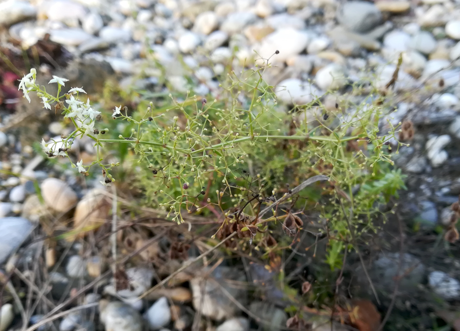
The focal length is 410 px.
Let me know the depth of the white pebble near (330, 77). around 9.1 in
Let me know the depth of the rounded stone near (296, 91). around 8.8 in
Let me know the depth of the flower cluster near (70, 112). around 3.9 in
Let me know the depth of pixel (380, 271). around 6.6 in
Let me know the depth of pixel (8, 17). around 10.8 in
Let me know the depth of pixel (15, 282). around 6.8 in
